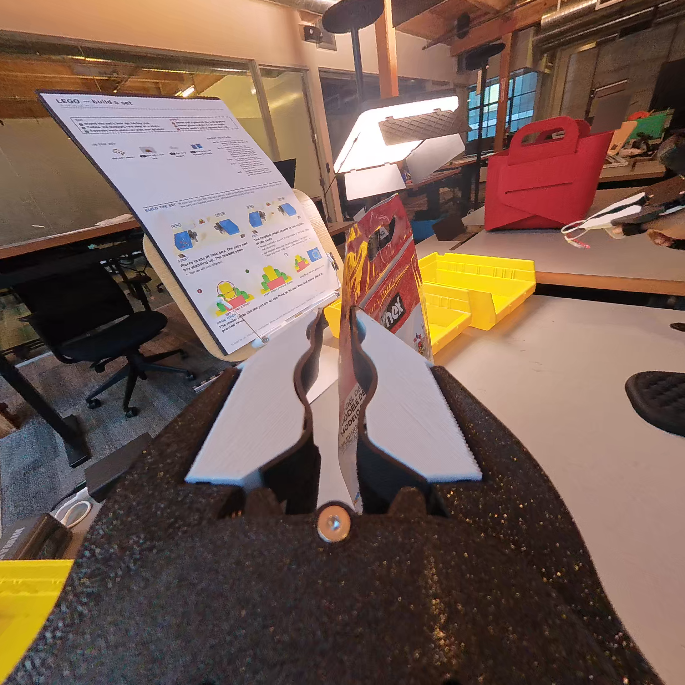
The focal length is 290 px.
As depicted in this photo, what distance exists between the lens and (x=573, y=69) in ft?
16.363

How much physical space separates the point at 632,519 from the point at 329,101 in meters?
6.043

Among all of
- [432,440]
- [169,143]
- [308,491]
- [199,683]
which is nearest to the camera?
[199,683]

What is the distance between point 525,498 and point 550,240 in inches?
45.01

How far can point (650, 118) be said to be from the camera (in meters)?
2.867

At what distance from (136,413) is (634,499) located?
214.4 cm

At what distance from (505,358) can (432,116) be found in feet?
1.604

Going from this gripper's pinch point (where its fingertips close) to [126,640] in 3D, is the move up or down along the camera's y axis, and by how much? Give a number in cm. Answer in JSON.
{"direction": "down", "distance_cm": 5.5}

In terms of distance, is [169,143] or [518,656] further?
[169,143]

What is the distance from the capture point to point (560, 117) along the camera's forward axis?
2.823ft

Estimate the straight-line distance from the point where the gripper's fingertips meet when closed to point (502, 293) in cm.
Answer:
78.3

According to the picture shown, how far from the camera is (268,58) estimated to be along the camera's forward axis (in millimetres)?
3696

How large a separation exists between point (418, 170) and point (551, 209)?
533 mm

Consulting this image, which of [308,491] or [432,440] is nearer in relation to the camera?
[432,440]

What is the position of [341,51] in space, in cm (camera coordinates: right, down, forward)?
(-0.8, -452.7, 446.6)

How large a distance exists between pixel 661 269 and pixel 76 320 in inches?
101.99

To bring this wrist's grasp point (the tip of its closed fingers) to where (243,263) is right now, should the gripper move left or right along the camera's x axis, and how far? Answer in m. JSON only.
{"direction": "left", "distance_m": 0.166}

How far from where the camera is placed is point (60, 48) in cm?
266.4

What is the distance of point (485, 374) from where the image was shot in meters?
0.545

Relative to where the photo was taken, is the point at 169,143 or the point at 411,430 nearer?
the point at 411,430

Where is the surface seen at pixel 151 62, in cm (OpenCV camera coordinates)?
(-209.5, -307.0, 315.2)

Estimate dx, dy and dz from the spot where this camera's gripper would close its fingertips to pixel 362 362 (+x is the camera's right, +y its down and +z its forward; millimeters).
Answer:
(7, 22, -46)

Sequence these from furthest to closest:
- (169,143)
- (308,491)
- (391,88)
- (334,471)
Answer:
1. (391,88)
2. (169,143)
3. (334,471)
4. (308,491)

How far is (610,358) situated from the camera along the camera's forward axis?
1.723 ft

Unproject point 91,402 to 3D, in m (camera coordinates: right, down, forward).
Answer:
(-1.637, 0.394, 1.875)

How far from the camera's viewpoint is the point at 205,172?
475 millimetres

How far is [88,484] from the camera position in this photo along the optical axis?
0.451m
